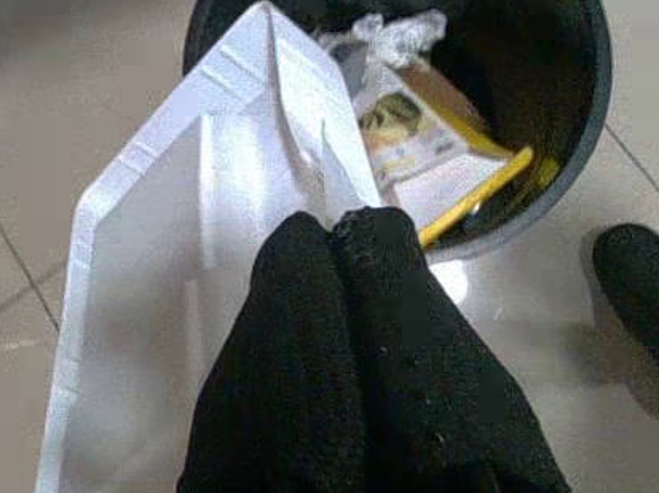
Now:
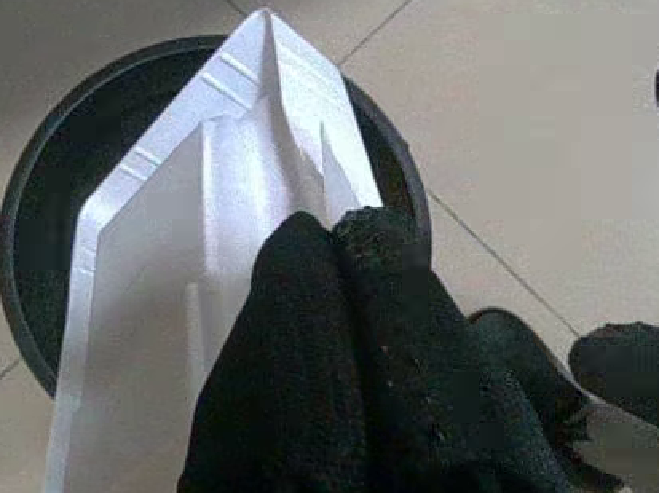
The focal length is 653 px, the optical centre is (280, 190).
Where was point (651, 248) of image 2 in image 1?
out of view
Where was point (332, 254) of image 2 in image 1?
on the gripper
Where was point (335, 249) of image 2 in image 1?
on the gripper
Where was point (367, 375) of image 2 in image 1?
on the gripper
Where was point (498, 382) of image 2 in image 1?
on the gripper
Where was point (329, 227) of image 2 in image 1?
on the gripper
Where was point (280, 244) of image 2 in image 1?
on the gripper
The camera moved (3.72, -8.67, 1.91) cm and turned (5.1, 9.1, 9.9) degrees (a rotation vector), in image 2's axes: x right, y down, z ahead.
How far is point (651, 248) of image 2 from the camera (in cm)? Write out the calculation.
Match in image 1: out of view, so can't triangulate
Depth ≈ 65.3 cm
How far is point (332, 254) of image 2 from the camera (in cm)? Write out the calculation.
Match in image 1: it moves with the camera, so can't triangulate
Depth ≈ 8.1 cm
